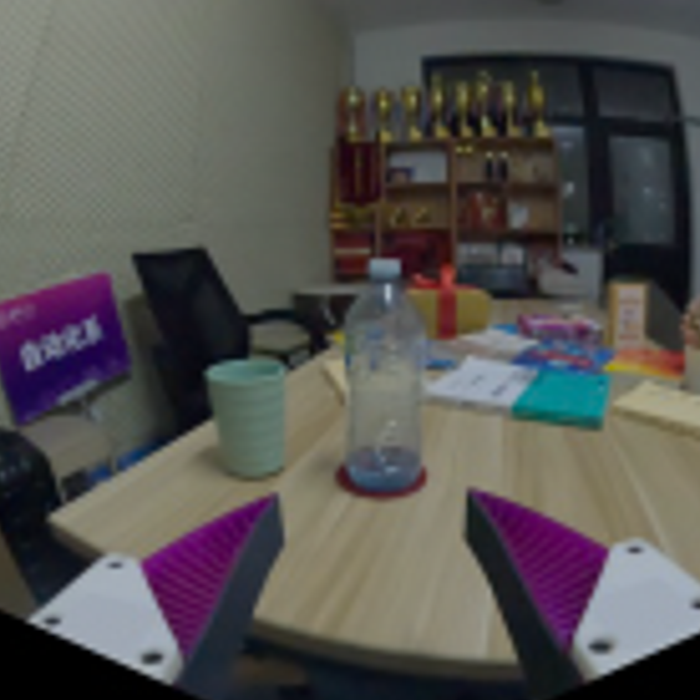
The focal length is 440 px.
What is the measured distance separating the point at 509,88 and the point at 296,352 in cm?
263.8

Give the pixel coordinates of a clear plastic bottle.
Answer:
(382, 382)

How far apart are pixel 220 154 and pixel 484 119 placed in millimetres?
2078

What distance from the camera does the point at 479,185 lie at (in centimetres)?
318.0

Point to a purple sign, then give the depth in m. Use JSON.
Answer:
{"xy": [53, 347], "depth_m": 1.354}

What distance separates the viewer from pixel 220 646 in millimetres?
83

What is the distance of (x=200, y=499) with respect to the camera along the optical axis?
0.393m

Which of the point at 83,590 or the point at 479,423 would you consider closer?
the point at 83,590

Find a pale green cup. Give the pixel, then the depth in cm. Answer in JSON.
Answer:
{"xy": [251, 413], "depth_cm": 41.7}

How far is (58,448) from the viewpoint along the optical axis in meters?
1.065

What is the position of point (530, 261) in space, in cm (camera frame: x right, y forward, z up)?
(140.1, 321.4, 68.6)

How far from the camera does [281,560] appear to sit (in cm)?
31.1

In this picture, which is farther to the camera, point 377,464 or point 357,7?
point 357,7

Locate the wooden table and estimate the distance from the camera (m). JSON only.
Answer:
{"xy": [408, 565], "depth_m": 0.302}

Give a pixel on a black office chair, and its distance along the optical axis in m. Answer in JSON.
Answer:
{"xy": [200, 301], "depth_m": 1.768}

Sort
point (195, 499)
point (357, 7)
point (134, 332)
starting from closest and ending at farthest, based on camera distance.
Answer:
point (195, 499) < point (134, 332) < point (357, 7)

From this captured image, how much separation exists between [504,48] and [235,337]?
331.0 centimetres

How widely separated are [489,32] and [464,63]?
1.300 ft

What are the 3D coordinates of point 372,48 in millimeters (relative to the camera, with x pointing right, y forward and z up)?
(167, 3370, 2751)

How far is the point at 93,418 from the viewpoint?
1.620 m

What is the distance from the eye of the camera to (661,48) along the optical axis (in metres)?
2.443

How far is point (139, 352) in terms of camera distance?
186.9 centimetres
